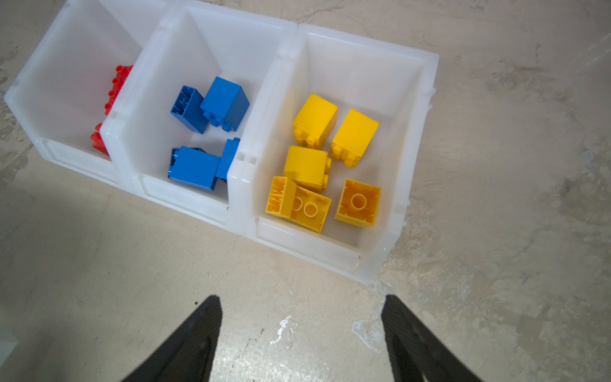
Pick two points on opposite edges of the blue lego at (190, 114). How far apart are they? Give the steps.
Physical size ≈ 3.5 cm
Opposite edges: (185, 125), (200, 94)
Size in the image = √((200 − 185)² + (125 − 94)²) = 34 px
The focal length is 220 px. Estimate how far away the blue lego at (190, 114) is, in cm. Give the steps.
Distance = focal length × physical size ÷ size in the image = 220 × 3.5 ÷ 34 = 22.6 cm
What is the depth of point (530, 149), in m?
0.229
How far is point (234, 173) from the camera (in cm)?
16.3
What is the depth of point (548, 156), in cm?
22.6
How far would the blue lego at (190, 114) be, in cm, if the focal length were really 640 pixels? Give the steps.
Distance = focal length × physical size ÷ size in the image = 640 × 3.5 ÷ 34 = 65.9 cm
